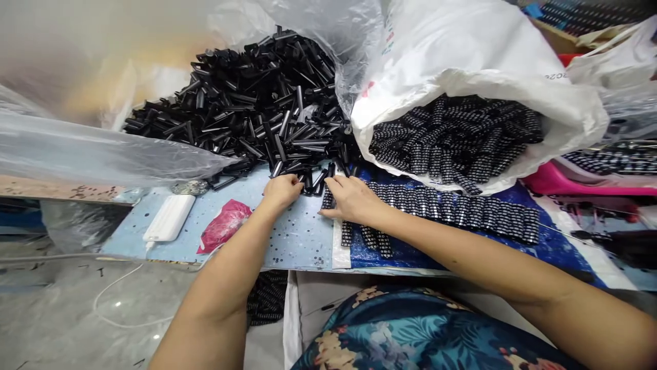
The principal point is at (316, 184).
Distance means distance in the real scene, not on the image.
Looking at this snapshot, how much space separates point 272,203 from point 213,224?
158mm

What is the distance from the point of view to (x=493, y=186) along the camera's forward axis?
36.0cm

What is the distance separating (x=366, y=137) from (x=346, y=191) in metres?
0.152

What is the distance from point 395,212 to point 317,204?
0.612 feet

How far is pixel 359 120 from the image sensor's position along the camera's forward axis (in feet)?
1.257

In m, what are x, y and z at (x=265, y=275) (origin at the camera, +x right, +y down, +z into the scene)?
(-0.238, 0.563, 0.745)

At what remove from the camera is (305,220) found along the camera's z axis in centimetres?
37.6

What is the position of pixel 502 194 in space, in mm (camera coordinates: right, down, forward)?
(429, 31, 370)

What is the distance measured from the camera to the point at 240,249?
0.246 metres

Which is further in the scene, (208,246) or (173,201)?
(173,201)

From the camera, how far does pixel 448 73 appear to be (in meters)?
0.255

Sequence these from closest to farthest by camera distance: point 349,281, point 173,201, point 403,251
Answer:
point 403,251 < point 349,281 < point 173,201

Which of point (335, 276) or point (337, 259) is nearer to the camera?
point (337, 259)

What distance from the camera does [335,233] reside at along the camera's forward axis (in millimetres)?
346

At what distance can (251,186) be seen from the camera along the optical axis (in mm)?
447

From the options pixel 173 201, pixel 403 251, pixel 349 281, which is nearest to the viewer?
pixel 403 251

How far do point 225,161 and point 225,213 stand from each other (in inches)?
7.79

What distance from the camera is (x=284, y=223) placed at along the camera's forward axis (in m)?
0.377

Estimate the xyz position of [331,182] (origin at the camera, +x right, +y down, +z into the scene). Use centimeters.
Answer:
(2.9, -0.7, 33.1)

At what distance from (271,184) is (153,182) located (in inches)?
13.19

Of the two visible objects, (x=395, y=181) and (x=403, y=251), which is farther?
(x=395, y=181)

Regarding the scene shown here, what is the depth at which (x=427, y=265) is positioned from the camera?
29.9 centimetres

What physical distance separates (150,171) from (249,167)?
0.793 feet
